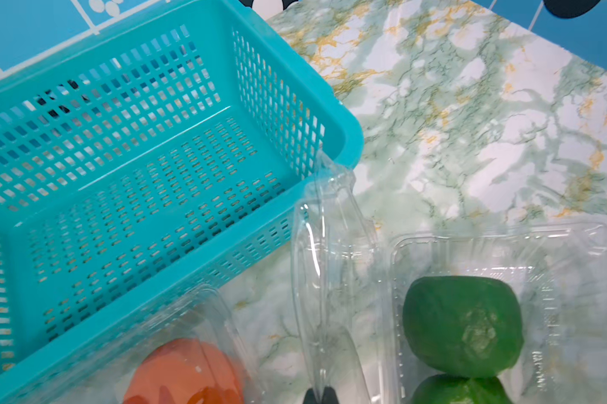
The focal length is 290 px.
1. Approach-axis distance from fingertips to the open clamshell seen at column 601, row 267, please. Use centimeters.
14.7
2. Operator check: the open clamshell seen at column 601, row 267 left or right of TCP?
right
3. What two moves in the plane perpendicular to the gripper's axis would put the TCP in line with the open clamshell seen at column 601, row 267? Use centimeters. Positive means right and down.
(24.5, 4.3)
